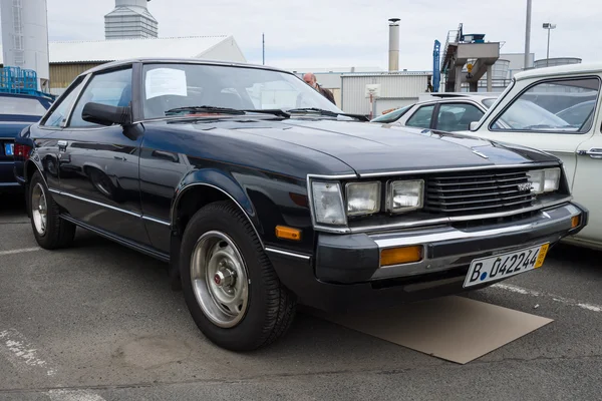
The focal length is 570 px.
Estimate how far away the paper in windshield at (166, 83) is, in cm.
364.5
